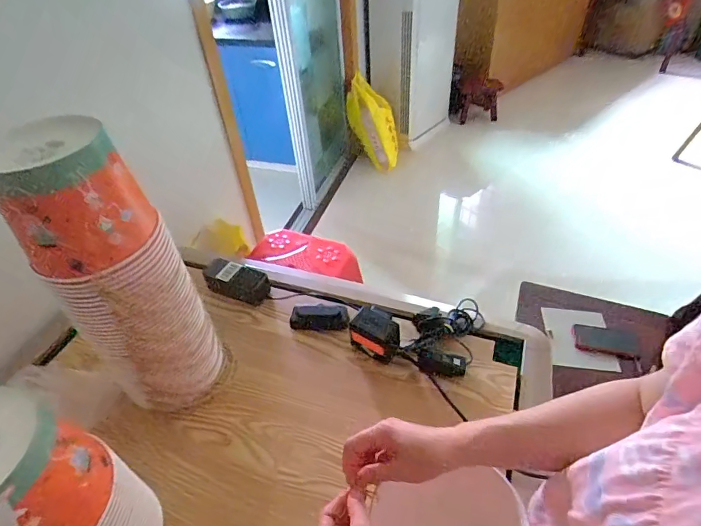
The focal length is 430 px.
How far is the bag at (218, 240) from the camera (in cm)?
134.6
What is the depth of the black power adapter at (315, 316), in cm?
81.4
